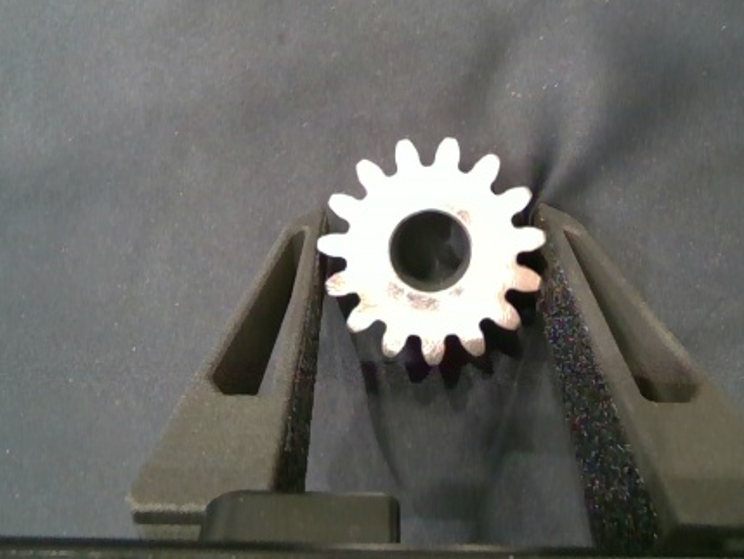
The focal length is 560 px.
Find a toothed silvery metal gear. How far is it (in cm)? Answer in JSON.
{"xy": [429, 247], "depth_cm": 12.0}
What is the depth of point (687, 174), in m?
0.118
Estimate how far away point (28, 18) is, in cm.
13.2
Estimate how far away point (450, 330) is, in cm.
10.7
